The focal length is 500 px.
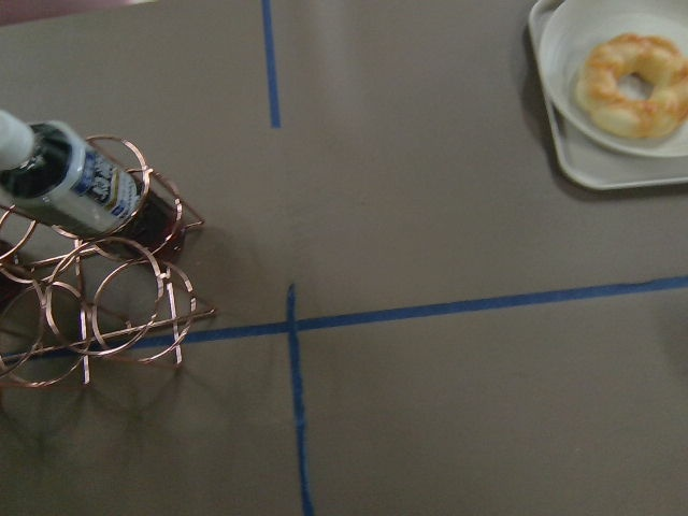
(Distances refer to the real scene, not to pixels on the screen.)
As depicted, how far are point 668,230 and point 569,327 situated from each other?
11.8 cm

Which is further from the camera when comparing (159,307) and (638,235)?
(159,307)

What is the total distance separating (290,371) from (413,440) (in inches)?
4.56

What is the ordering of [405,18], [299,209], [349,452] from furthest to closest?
[405,18], [299,209], [349,452]

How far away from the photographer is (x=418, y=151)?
46.2 centimetres

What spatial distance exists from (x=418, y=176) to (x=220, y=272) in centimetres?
20.1

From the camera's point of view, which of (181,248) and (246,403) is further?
(181,248)

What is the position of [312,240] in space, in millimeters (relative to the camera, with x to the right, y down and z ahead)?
(-29, -19, 455)

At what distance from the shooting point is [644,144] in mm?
433

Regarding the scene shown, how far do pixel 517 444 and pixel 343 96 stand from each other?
34.7cm

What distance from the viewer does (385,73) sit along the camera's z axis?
0.486 metres

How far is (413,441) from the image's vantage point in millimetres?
403

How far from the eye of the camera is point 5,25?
56.5 cm

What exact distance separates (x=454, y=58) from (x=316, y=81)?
5.30 inches

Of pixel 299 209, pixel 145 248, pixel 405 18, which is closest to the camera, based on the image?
pixel 145 248

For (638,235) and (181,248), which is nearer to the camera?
(638,235)

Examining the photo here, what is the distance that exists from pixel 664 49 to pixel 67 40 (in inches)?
23.45

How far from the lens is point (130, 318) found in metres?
0.459

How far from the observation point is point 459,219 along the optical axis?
44.1cm

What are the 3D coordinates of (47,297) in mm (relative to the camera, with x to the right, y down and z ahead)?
(-282, 35, 474)

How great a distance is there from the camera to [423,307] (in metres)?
0.427

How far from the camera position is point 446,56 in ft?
1.580

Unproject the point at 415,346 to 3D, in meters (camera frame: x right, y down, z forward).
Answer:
(0.060, 0.072, 0.420)
